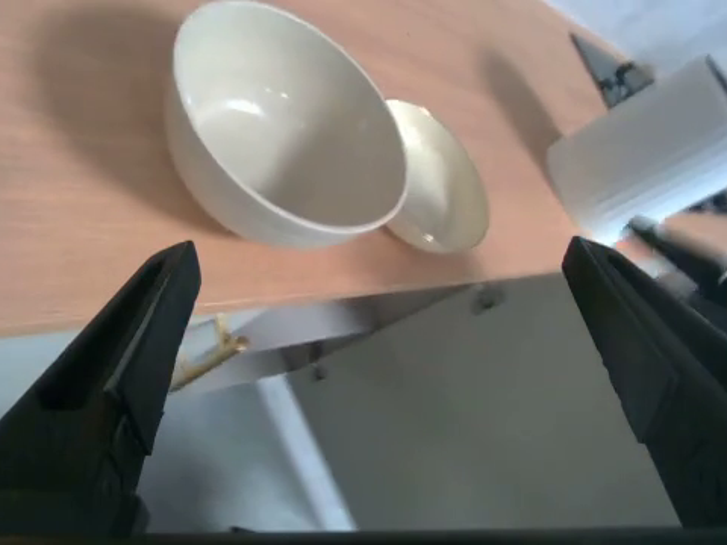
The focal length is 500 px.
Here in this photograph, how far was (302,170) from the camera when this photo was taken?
32.3cm

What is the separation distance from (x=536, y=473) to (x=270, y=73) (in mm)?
619

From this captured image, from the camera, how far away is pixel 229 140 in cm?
29.2

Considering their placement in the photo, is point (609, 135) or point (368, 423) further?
point (368, 423)

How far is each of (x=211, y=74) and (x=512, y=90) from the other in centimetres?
54.5

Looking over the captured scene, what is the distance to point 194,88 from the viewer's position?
0.267 m

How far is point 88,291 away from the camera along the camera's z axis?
0.203 metres

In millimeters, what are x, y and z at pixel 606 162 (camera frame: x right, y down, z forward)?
(287, -130, 593)

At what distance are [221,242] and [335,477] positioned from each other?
813mm

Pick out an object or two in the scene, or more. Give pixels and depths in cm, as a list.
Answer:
- deep bowl (290,146): 32.6 cm

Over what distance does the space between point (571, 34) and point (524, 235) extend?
752mm

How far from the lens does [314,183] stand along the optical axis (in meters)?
0.319

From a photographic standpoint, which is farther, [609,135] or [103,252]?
[609,135]

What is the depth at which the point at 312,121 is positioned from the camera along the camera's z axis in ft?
1.067

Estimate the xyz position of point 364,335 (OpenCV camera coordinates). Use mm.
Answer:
(0, 109, 858)

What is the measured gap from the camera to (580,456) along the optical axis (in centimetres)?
63.1

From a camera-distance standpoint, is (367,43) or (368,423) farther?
(368,423)

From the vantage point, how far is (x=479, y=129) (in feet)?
1.862
